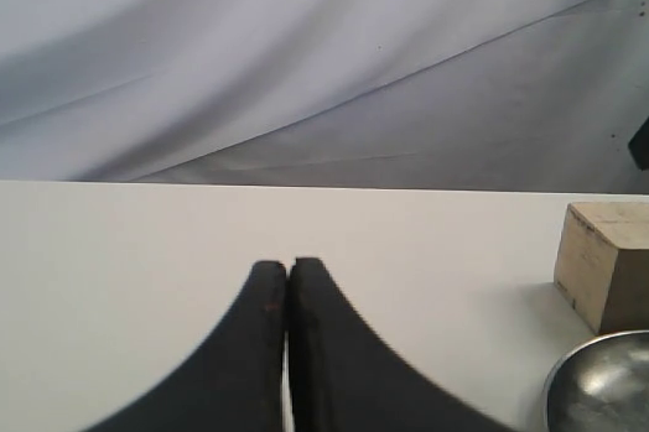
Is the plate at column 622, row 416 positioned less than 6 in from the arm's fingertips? No
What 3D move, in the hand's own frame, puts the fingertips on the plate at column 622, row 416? 20.3 cm to the right; 20.1 cm down; 19.4 cm forward
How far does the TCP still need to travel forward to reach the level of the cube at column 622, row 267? 26.8 cm
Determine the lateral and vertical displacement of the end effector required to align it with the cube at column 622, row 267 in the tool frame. 22.9 cm to the right; 14.2 cm down
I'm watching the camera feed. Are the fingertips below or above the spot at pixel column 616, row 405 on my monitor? Above
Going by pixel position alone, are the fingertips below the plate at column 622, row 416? No
